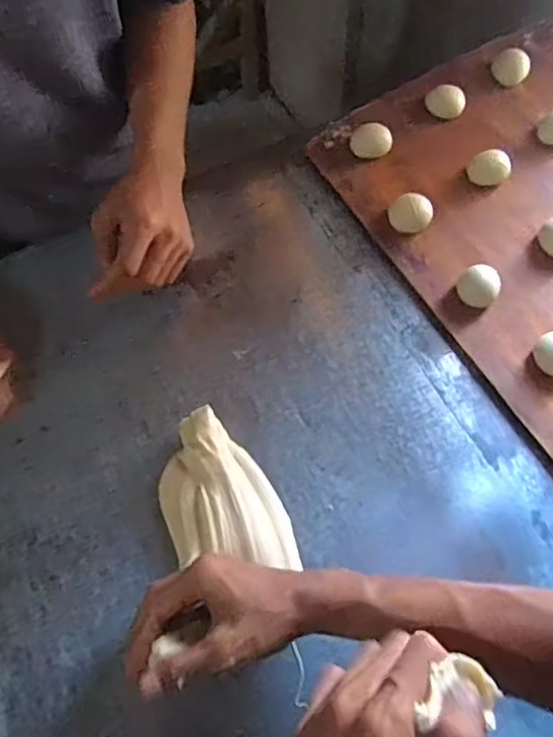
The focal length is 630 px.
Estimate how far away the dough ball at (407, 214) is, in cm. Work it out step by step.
Endpoints: (386, 214), (434, 214)
True size: about 4.9 cm
Size in the image = 434 - 386 = 48 px
Depth = focal length * true size / size in the image = 630 * 4.9 / 48 = 64.3 cm
